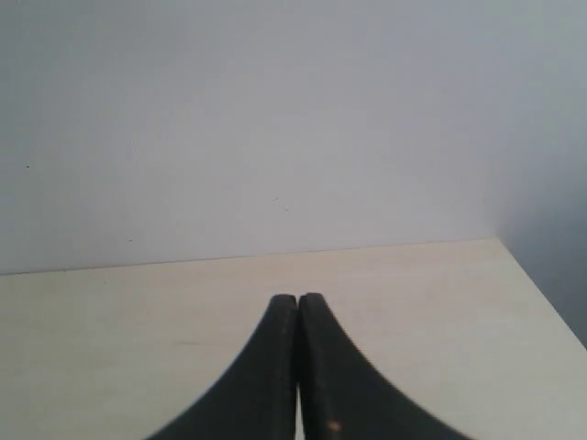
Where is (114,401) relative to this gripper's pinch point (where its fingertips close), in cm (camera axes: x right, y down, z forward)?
(-18.9, 17.7, 36.1)

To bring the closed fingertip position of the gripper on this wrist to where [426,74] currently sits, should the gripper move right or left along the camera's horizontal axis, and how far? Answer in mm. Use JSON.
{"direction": "right", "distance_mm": 160}

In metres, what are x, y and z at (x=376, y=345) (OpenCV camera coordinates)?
(0.102, 0.173, 0.551)

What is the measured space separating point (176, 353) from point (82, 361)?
105 millimetres

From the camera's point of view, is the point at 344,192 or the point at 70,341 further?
the point at 344,192

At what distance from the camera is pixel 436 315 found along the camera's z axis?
0.59 m

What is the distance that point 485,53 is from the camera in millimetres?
544

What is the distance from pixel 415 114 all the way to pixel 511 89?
12.4cm

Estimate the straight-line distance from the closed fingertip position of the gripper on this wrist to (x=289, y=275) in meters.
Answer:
0.53

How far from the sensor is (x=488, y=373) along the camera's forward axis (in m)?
0.53

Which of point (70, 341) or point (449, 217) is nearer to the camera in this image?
point (70, 341)

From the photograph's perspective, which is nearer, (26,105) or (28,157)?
(26,105)

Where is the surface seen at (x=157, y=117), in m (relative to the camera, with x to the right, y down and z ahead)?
(-0.159, -0.100, 0.536)

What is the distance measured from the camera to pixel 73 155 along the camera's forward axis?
55.0 centimetres

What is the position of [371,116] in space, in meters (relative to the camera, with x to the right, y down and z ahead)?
(0.101, -0.108, 0.572)

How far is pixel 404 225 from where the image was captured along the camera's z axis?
0.69 metres

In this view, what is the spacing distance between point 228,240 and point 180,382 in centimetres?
21.5

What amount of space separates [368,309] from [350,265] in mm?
87

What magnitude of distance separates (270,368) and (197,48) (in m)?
0.47

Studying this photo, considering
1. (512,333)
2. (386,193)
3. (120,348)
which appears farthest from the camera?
(386,193)

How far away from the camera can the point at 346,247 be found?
69.8 centimetres

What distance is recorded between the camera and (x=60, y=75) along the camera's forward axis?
49.4 cm

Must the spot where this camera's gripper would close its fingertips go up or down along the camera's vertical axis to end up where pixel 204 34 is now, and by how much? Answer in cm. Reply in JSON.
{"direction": "up", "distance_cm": 21.4}

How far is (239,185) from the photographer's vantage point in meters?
0.61

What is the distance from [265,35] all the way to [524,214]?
48.6 centimetres

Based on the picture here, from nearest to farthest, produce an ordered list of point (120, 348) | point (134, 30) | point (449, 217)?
point (134, 30) < point (120, 348) < point (449, 217)

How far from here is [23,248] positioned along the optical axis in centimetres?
61.9
